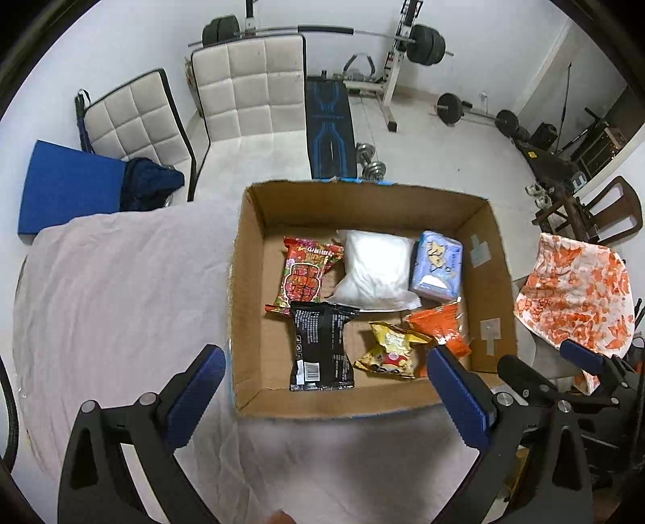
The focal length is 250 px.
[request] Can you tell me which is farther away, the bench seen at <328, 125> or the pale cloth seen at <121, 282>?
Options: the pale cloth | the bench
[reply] the bench
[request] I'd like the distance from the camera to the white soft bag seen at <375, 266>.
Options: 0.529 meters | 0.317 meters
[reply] 0.317 meters
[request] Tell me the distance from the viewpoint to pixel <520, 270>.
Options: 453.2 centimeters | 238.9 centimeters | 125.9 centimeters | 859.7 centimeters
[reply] 125.9 centimeters
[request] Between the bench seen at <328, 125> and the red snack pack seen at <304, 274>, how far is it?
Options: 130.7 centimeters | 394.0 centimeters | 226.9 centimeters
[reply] 130.7 centimeters
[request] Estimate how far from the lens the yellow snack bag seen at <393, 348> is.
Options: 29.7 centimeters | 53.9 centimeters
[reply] 29.7 centimeters
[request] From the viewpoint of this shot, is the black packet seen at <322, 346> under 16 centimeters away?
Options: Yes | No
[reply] No
